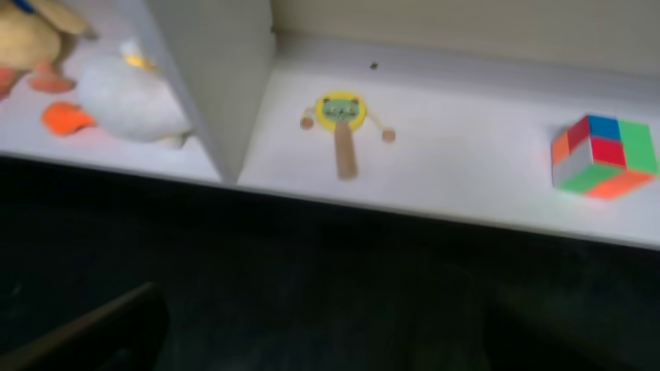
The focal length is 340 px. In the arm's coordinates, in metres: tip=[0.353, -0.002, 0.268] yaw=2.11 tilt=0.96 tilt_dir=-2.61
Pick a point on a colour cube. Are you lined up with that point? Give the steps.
Colour cube: at (604, 155)
Going straight down, the gripper lands at: (325, 338)
Error right in the image ~ 0.224 m
Error up in the image ~ 0.136 m
Image right, in the arm's axes = (cos(yaw), sin(yaw)) = (cos(2.11), sin(2.11)) = (-0.513, 0.858)
Image up, in the arm's axes = (-sin(yaw), cos(yaw)) = (-0.858, -0.513)
Move = error right * image right + error up * image up = 0.224 * (-0.513, 0.858) + 0.136 * (-0.858, -0.513) = (-0.232, 0.122) m
Goal = tip + move = (0.353, -0.002) + (-0.232, 0.122) = (0.121, 0.120) m
Distance to move = sqrt((-0.232)**2 + 0.122**2) = 0.262 m
Lined up (within 0.02 m)? 0.262 >= 0.02, so no
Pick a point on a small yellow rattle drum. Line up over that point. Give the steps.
Small yellow rattle drum: at (340, 117)
Going straight down, the gripper lands at: (325, 338)
Error right in the image ~ 0.009 m
Error up in the image ~ 0.201 m
Image right, in the arm's axes = (cos(yaw), sin(yaw)) = (cos(2.11), sin(2.11)) = (-0.513, 0.858)
Image up, in the arm's axes = (-sin(yaw), cos(yaw)) = (-0.858, -0.513)
Move = error right * image right + error up * image up = 0.009 * (-0.513, 0.858) + 0.201 * (-0.858, -0.513) = (-0.177, -0.095) m
Goal = tip + move = (0.353, -0.002) + (-0.177, -0.095) = (0.176, -0.097) m
Distance to move = sqrt((-0.177)**2 + (-0.095)**2) = 0.201 m
Lined up before the move (within 0.02 m)? 0.201 >= 0.02, so no
